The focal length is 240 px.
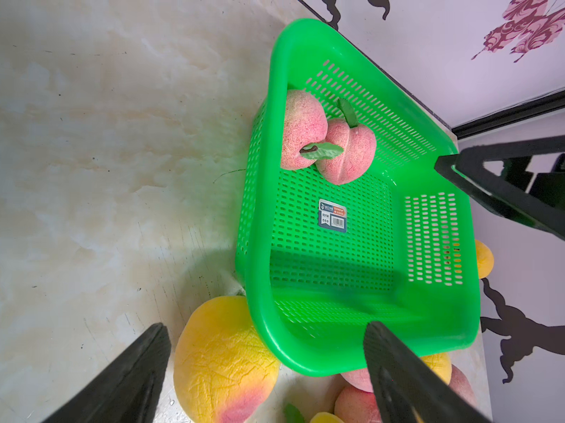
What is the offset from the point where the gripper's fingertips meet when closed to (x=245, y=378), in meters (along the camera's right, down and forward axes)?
(-0.015, 0.047, 0.049)

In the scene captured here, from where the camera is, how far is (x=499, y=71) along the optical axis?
569mm

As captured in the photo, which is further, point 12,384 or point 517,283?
point 517,283

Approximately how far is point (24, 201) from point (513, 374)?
96.4 centimetres

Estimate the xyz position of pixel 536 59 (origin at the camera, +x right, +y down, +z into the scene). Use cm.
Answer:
(53.7, -30.5, 54.2)

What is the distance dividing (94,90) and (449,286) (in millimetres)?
476

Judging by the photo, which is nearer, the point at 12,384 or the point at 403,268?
the point at 12,384

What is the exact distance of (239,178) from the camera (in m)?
0.247

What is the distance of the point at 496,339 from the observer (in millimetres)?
673

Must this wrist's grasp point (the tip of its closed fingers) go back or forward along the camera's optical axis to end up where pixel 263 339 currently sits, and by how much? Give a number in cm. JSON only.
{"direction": "forward", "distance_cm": 4.2}

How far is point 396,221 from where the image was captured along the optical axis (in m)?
0.430

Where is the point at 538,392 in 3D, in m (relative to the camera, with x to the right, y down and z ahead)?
(0.586, 0.390, 0.612)

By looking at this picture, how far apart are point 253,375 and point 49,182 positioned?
0.182 meters

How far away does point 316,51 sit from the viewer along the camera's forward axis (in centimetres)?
21.7

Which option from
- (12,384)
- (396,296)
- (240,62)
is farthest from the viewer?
(396,296)

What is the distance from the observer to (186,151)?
214mm

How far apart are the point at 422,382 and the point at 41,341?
20.7cm

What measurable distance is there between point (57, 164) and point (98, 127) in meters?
0.039

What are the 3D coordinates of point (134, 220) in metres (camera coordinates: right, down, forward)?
(-0.119, 0.006, 0.180)

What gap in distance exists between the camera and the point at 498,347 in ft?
2.194

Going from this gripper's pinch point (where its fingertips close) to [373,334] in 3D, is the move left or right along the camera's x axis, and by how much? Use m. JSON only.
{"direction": "right", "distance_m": 0.042}

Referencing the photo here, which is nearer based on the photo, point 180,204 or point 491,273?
point 180,204

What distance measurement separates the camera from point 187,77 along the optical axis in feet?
0.730

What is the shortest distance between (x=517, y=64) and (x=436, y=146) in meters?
0.392

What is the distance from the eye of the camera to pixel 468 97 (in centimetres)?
65.1

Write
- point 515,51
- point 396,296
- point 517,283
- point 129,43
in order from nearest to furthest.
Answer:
point 129,43
point 396,296
point 515,51
point 517,283

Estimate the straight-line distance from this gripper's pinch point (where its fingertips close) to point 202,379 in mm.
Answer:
79
